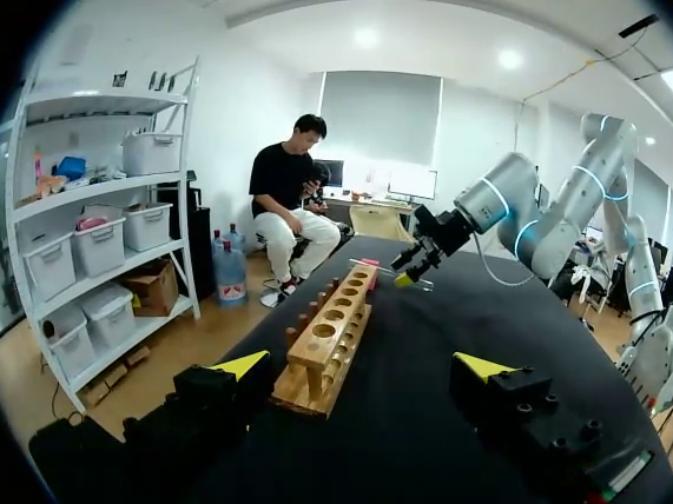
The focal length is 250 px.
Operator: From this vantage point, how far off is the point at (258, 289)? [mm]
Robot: Looks like 2085 mm.
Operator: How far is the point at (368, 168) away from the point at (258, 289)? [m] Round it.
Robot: It comes to 1.81 m.
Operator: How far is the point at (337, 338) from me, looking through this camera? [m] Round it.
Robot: 0.22 m from the camera.
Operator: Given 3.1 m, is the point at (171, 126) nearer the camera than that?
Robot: Yes.
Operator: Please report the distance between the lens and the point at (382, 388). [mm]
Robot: Maybe 257 mm.
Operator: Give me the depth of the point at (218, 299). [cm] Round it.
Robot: 175 cm.
